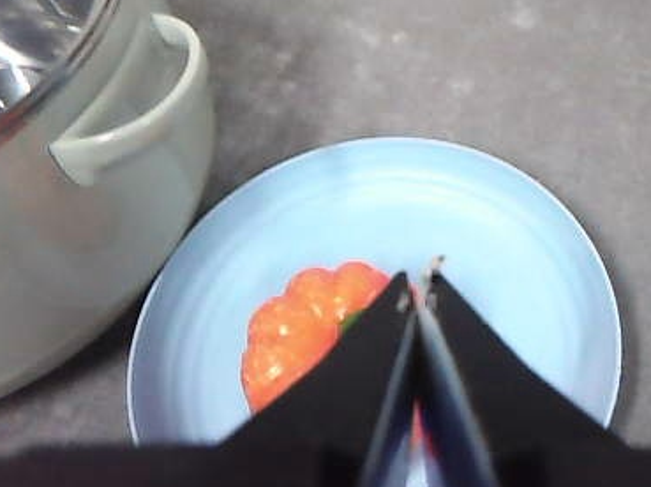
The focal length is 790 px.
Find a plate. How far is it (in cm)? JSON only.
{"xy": [528, 267], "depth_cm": 36.2}
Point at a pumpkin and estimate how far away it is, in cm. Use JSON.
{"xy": [302, 337], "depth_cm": 29.3}
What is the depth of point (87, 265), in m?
0.315
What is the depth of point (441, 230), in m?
0.382
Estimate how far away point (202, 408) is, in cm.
33.5
